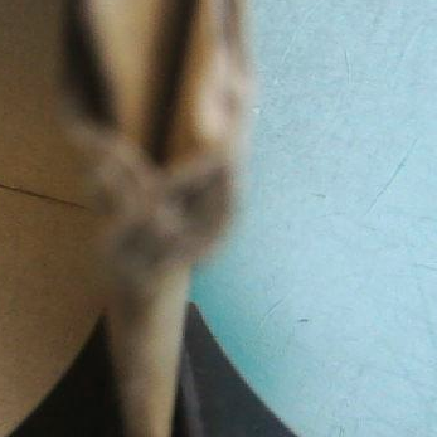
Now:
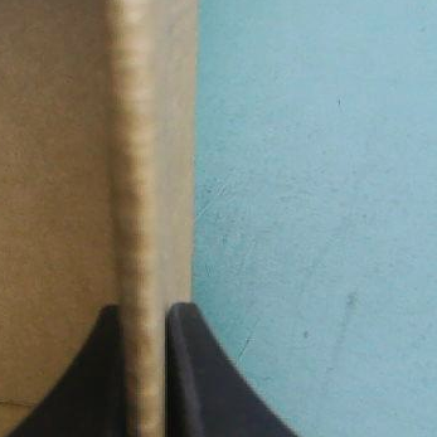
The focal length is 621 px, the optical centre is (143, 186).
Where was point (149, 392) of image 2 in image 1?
moved
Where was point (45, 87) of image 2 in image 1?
out of view
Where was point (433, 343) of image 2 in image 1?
out of view
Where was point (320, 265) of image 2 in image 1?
out of view
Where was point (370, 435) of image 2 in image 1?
out of view
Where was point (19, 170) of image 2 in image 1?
out of view
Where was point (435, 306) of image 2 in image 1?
out of view
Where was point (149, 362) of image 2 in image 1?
moved
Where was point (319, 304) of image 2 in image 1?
out of view
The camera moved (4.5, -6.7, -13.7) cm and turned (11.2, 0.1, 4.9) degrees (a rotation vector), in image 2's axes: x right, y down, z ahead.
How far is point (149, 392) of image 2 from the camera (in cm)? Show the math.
In image 1: it moved, so can't triangulate
Estimated depth ≈ 9.5 cm
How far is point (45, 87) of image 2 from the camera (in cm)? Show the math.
In image 1: out of view, so can't triangulate
Estimated depth ≈ 18.9 cm
